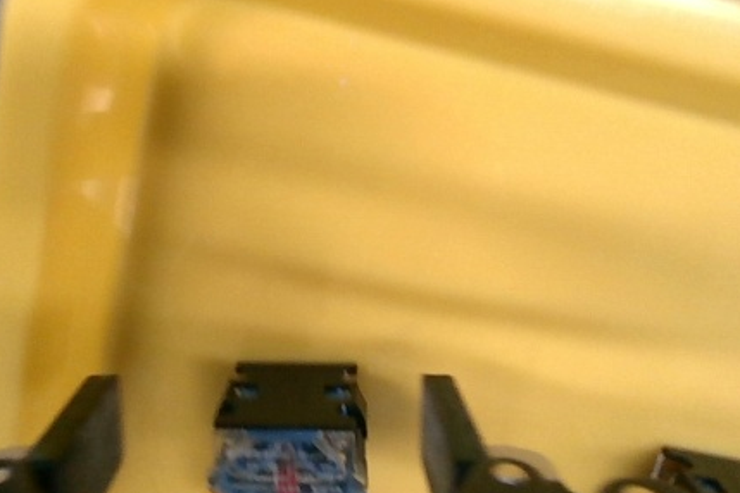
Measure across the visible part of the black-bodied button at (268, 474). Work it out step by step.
Real size ≈ 3.4 cm
Edge pixels: (211, 474), (366, 474)
Apparent size = 366 - 211 = 155 px
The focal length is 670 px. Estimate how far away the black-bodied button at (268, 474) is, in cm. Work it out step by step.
Depth = focal length * real size / apparent size = 670 * 3.4 / 155 = 14.7 cm
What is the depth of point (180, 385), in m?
0.177
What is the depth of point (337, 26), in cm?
15.1
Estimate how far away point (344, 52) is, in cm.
15.3
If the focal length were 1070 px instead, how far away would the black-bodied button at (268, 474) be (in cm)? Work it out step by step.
Depth = focal length * real size / apparent size = 1070 * 3.4 / 155 = 23.5 cm
